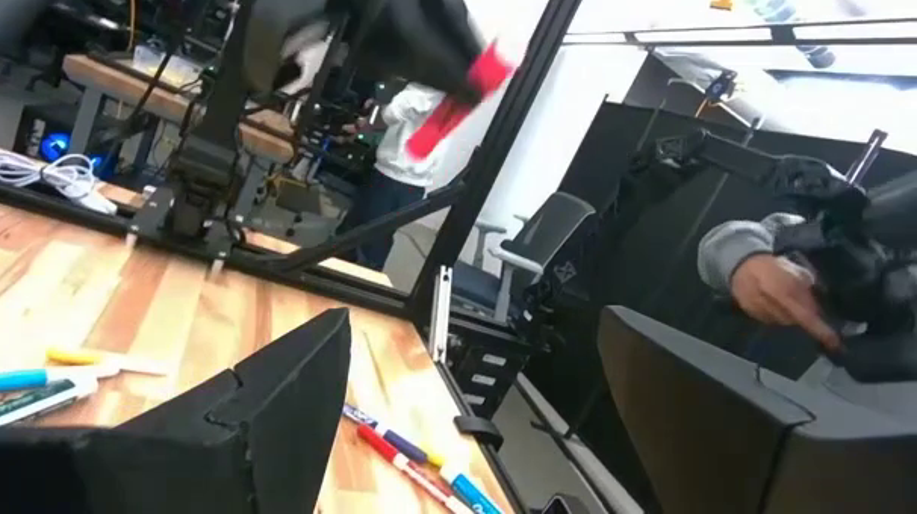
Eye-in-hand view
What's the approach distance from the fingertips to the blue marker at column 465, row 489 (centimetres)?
approximately 24.6 centimetres
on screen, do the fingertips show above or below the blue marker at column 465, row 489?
above
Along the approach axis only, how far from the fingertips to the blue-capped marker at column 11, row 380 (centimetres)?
approximately 19.4 centimetres
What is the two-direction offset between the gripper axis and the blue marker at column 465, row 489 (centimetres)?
1.5 centimetres to the right and 30.4 centimetres down
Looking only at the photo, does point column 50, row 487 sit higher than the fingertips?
no
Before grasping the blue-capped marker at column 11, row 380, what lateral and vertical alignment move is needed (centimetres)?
31.4 centimetres to the left and 15.2 centimetres down
